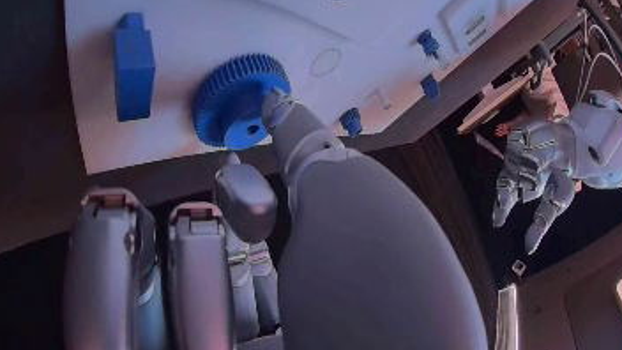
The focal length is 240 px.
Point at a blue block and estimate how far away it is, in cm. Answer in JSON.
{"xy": [135, 64], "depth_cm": 6.0}
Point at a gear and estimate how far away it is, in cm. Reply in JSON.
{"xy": [239, 96], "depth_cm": 12.1}
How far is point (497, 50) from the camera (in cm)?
31.0
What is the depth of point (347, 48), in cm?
15.2
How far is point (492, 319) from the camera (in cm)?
180.6
